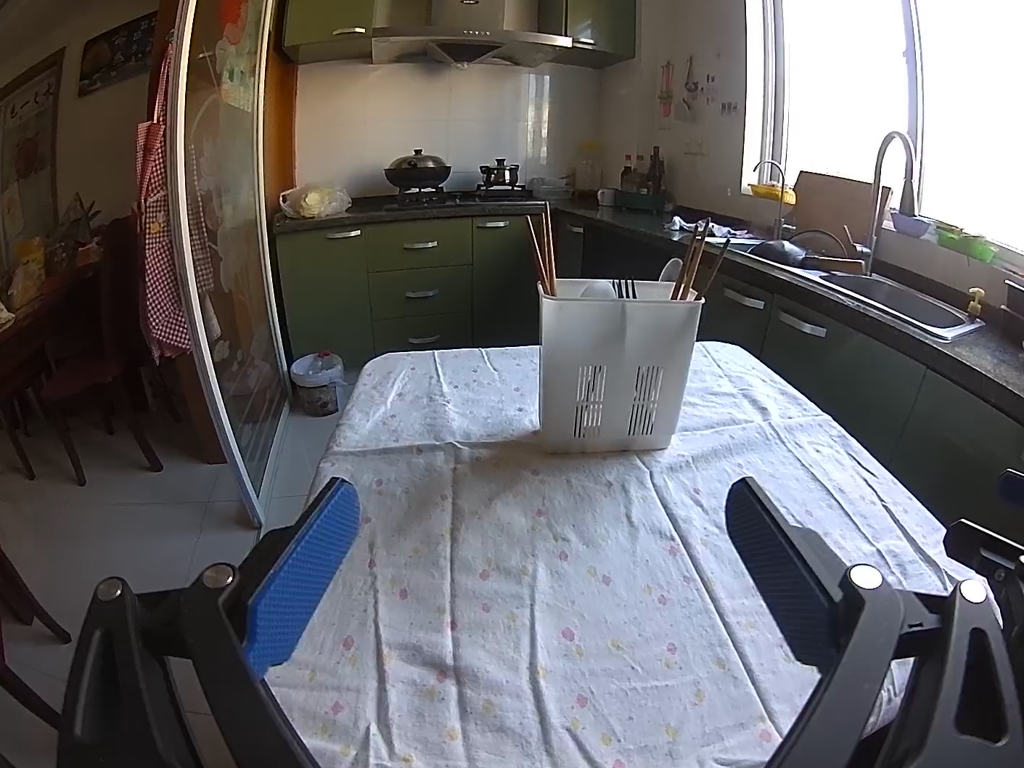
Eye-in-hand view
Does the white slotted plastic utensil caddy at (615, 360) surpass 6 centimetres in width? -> Yes.
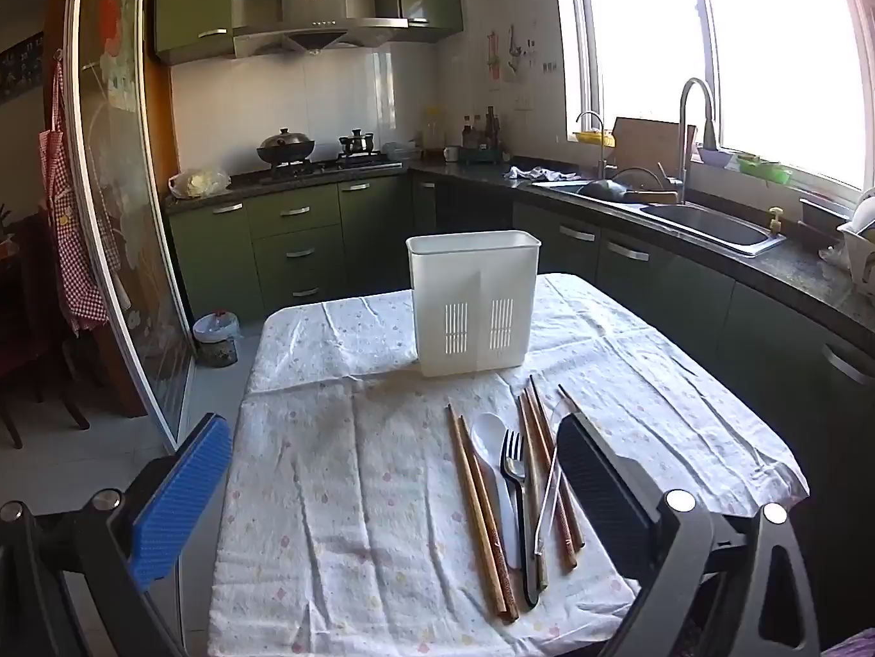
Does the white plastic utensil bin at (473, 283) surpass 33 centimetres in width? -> No.
